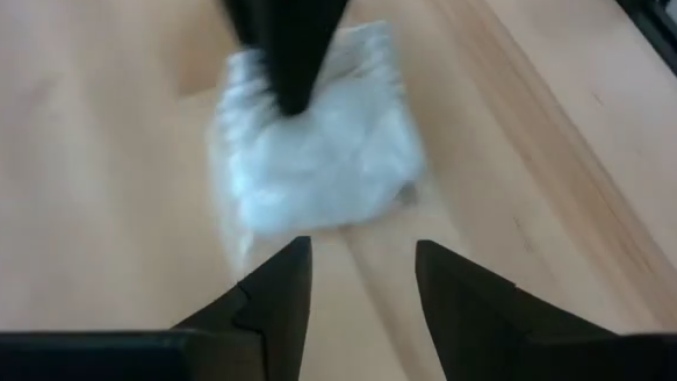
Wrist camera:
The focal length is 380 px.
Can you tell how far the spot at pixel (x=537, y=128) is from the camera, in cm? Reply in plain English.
I'd estimate 17.5 centimetres.
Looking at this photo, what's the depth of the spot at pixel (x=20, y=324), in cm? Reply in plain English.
It's roughly 13.9 centimetres from the lens.
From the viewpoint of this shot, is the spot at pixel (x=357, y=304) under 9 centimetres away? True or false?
false
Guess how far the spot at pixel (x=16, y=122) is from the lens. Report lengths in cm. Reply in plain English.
The camera is 16.2 centimetres from the spot at pixel (x=16, y=122).
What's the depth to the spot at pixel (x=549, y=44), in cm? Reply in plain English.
The depth is 18.9 centimetres.
